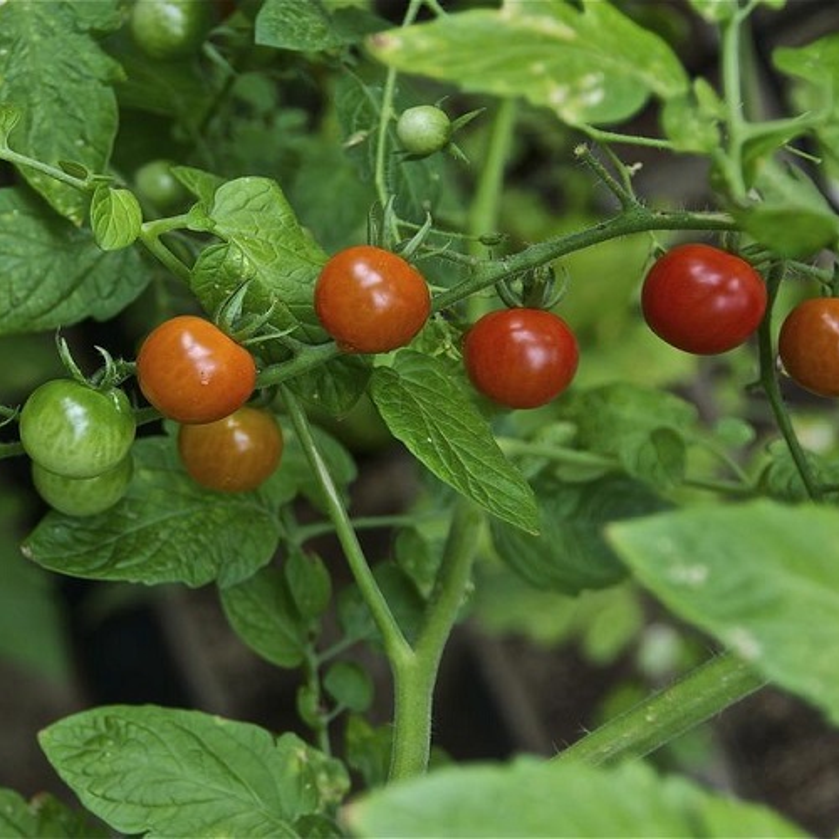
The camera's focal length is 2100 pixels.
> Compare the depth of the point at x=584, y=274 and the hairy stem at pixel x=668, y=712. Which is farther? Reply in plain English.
As for the point at x=584, y=274 and the hairy stem at pixel x=668, y=712, the farther away is the point at x=584, y=274.
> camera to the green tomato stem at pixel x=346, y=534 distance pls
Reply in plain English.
Seen from the camera, the green tomato stem at pixel x=346, y=534 lies at a depth of 50.1 centimetres.
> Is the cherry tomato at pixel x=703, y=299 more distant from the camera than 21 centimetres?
yes
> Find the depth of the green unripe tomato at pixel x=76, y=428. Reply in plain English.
In this image, the depth of the green unripe tomato at pixel x=76, y=428 is roughly 45.4 centimetres.
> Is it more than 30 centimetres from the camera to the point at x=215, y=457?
yes
